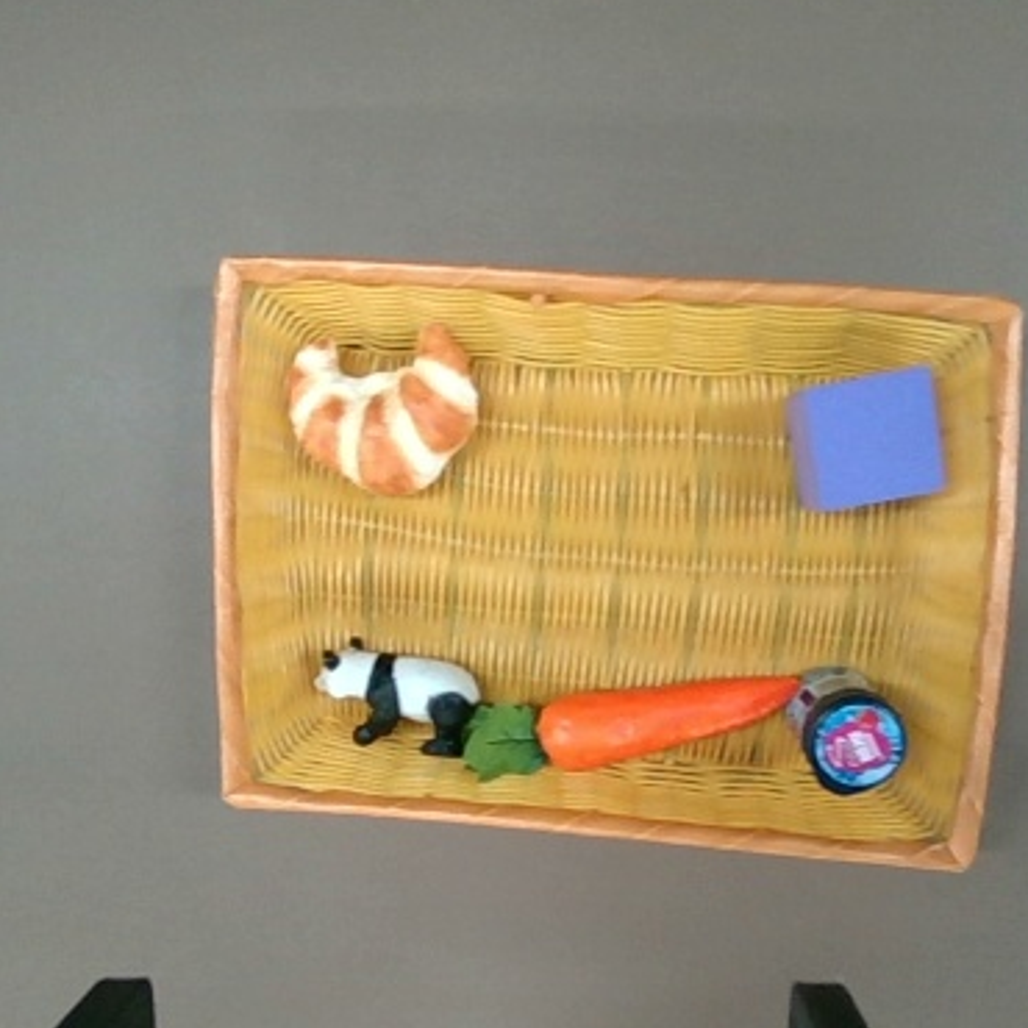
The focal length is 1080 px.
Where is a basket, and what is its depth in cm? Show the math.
Location: (615, 537)
Edge pixels: (215, 529), (1007, 586)
Apparent size = sqrt((1007 - 215)^2 + (586 - 529)^2) = 794 px
Physical size: about 39.8 cm
Depth = focal length * physical size / apparent size = 1080 * 39.8 / 794 = 54.1 cm
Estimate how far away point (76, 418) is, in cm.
61.6
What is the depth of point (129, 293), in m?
0.605
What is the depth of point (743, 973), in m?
0.626
